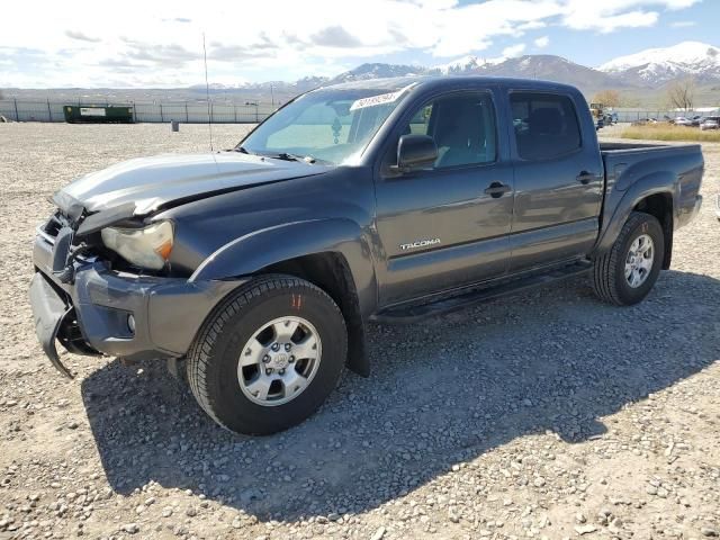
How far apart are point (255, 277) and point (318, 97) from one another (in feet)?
6.31

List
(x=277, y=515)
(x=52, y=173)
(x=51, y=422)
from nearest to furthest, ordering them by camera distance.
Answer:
(x=277, y=515) → (x=51, y=422) → (x=52, y=173)

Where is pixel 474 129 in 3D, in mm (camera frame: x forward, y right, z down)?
(3922, 782, -960)

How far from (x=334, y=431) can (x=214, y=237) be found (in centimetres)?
127

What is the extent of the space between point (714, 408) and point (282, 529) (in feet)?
8.86

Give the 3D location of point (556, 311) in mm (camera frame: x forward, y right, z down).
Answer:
(5016, 1720, 360)

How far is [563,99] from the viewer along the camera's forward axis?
15.1 ft

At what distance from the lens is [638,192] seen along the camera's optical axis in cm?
480

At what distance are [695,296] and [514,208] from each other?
263 cm

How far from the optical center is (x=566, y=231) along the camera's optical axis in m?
4.42

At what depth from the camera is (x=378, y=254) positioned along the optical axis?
3.37 m

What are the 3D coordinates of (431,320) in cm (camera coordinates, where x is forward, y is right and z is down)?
(473, 59, 41)

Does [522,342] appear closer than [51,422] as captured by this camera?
No

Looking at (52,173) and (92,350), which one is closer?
(92,350)

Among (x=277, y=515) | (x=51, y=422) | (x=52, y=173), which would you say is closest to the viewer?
(x=277, y=515)

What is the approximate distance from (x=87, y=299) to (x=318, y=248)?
117cm

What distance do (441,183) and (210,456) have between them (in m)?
2.07

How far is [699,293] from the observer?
552 centimetres

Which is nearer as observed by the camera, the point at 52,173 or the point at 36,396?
the point at 36,396

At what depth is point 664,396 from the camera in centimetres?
363

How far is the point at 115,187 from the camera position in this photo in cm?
325

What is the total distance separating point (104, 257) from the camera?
3004mm

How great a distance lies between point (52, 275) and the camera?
3.13 m
